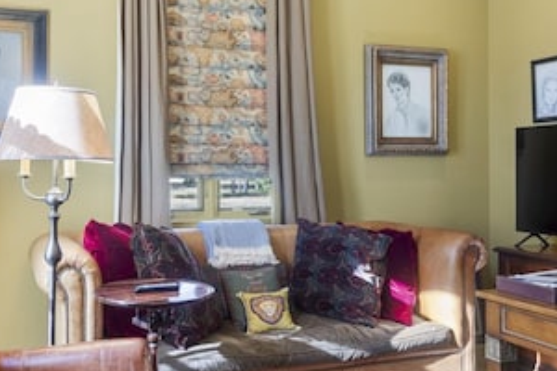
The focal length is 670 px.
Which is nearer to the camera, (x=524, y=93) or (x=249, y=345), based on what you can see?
(x=249, y=345)

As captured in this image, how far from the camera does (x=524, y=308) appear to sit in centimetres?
237

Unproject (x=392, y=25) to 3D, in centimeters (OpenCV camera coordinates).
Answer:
(74, -105, 441)

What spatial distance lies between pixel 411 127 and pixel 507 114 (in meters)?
0.68

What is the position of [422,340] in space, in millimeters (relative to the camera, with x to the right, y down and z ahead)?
(709, 768, 3379)

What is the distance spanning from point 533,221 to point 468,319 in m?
0.80

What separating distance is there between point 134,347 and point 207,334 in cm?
83

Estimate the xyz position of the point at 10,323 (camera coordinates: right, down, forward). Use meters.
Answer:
(-1.40, 0.72, 3.45)

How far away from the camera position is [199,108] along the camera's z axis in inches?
151

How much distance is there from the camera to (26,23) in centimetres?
346

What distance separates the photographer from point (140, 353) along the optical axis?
2.28m

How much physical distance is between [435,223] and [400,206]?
0.99ft

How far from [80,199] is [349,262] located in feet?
4.86

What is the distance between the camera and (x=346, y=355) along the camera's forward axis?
318cm

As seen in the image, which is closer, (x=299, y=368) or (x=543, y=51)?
(x=299, y=368)

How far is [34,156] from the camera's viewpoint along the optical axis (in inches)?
98.1

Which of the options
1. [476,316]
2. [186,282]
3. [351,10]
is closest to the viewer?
[186,282]

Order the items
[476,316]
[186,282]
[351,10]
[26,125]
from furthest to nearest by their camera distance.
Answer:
[351,10]
[476,316]
[186,282]
[26,125]

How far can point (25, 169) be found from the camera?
9.01ft

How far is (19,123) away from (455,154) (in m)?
3.04

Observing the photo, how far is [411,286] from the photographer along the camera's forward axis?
11.7 ft

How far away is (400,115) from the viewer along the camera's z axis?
14.5 ft

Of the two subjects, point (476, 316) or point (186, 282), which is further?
point (476, 316)
